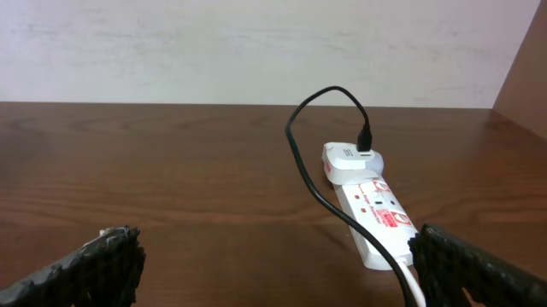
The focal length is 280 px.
Which direction and how far sideways to align the fingertips with the white adapter at (354, 167) (cm)? Answer in a sentence.
The left-right offset of the white adapter at (354, 167) with respect to the end effector is 10 cm right.
Approach-axis distance from fingertips to the white adapter at (354, 167), please. In cm, please. Answer in a sentence.
The approach depth from the fingertips to the white adapter at (354, 167) is about 22 cm.
